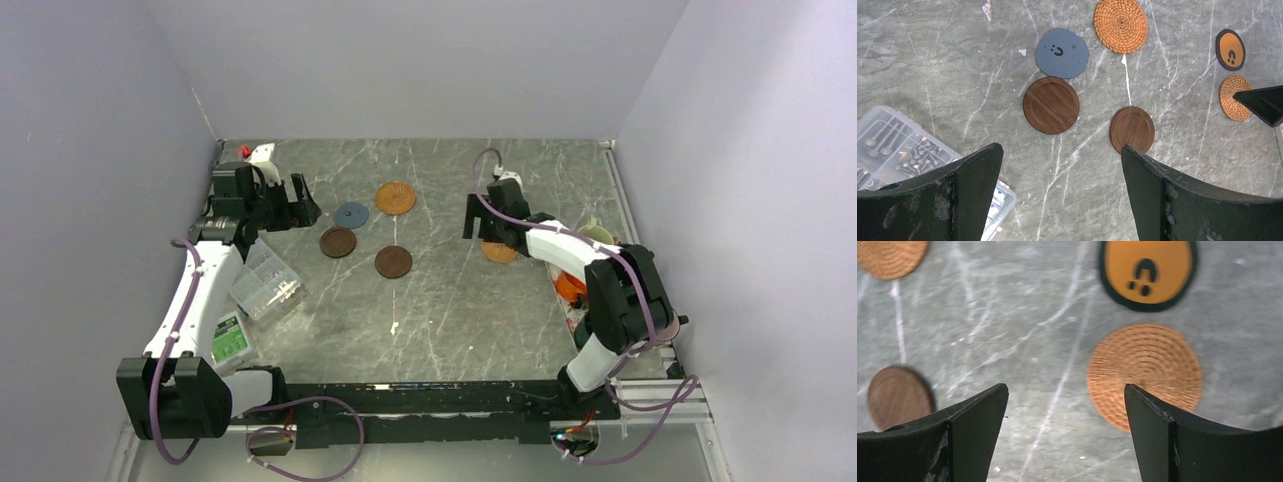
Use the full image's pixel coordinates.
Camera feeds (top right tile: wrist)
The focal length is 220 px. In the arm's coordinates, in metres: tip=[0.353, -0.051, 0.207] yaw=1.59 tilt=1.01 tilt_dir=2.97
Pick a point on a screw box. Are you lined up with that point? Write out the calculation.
Screw box: pixel (887, 145)
Where the gripper would land if lowered straight down: (1027, 143)
Gap right in the picture ≈ -0.178 m
Gap up in the picture ≈ -0.005 m
Picture right, in the arm's axes = (cos(yaw), sin(yaw)) = (cos(1.59), sin(1.59)) = (-0.019, 1.000)
Picture up, in the arm's axes = (-sin(yaw), cos(yaw)) = (-1.000, -0.019)
Move = gap right · picture right + gap up · picture up = -0.178 · (-0.019, 1.000) + (-0.005) · (-1.000, -0.019) = (0.008, -0.178) m
Goal = tip + move = (0.353, -0.051) + (0.008, -0.178) = (0.361, -0.229) m
Length of the move = √(0.008² + (-0.178)²) = 0.178 m
Lined up (within 0.02 m)? 0.178 ≥ 0.02, so no
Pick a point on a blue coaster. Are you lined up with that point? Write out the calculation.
Blue coaster: pixel (1062, 52)
Where the gripper would land if lowered straight down: (1027, 143)
Gap right in the picture ≈ 0.049 m
Gap up in the picture ≈ 0.147 m
Picture right, in the arm's axes = (cos(yaw), sin(yaw)) = (cos(1.59), sin(1.59)) = (-0.019, 1.000)
Picture up, in the arm's axes = (-sin(yaw), cos(yaw)) = (-1.000, -0.019)
Move = gap right · picture right + gap up · picture up = 0.049 · (-0.019, 1.000) + 0.147 · (-1.000, -0.019) = (-0.148, 0.046) m
Goal = tip + move = (0.353, -0.051) + (-0.148, 0.046) = (0.205, -0.005) m
Length of the move = √((-0.148)² + 0.046²) = 0.155 m
Lined up (within 0.02 m)? 0.155 ≥ 0.02, so no
